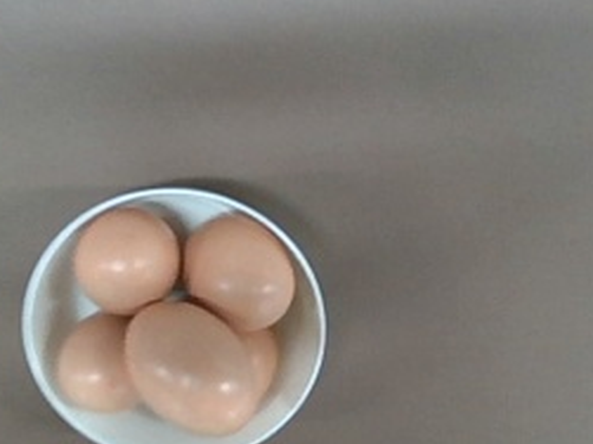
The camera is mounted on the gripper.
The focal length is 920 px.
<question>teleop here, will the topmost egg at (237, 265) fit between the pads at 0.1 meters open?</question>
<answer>yes</answer>
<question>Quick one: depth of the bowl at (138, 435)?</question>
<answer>0.391 meters</answer>
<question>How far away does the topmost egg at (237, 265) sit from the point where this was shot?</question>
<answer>0.354 meters</answer>
